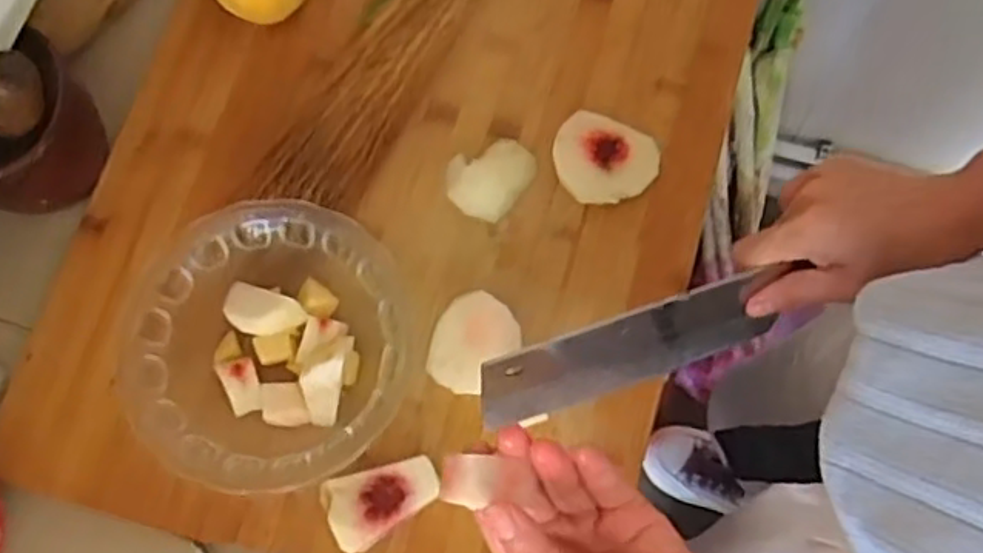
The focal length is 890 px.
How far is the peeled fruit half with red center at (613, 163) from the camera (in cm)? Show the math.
Endpoints: (551, 157), (660, 157)
Physical span ≈ 7.1 cm
Span in the image = 660 - 551 = 109 px
Distance = focal length · physical span / span in the image = 890 · 7.1 / 109 = 58.0 cm
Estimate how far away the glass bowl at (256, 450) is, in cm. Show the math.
Endpoints: (118, 355), (419, 355)
Physical span ≈ 17.6 cm
Span in the image = 419 - 118 = 301 px
Distance = focal length · physical span / span in the image = 890 · 17.6 / 301 = 52.0 cm
